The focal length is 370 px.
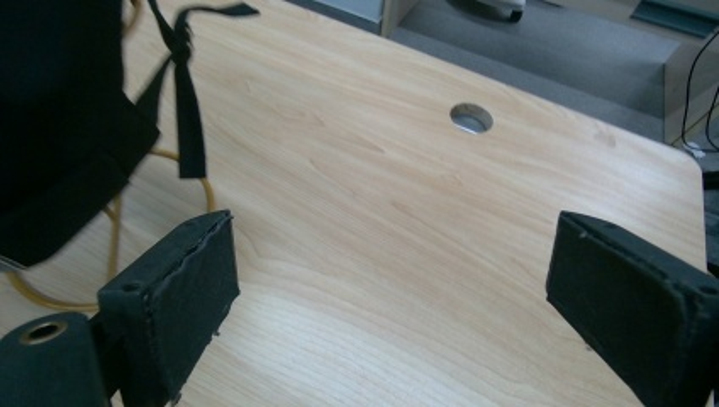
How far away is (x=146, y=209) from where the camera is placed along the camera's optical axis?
31.9cm

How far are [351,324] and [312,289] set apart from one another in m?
0.04

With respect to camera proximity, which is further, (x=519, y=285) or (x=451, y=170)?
(x=451, y=170)

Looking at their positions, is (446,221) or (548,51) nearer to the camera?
(446,221)

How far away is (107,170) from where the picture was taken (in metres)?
0.18

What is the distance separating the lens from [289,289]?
0.950 feet

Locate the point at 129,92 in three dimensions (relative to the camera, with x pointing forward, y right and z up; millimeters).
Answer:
(406, -254, 123)

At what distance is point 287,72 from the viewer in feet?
1.45

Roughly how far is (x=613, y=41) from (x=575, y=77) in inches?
16.57

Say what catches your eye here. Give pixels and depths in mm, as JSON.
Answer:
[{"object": "cap", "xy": [58, 109], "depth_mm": 146}]

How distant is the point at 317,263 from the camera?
304mm

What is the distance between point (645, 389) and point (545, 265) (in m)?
0.28

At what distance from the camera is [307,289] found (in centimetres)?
29.1

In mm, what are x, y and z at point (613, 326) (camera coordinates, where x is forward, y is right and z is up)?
(73, 51, -25)

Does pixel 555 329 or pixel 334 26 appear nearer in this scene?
pixel 555 329

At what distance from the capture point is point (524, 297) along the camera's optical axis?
301 mm

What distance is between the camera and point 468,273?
30.9 centimetres

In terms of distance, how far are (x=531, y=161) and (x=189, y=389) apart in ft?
1.22
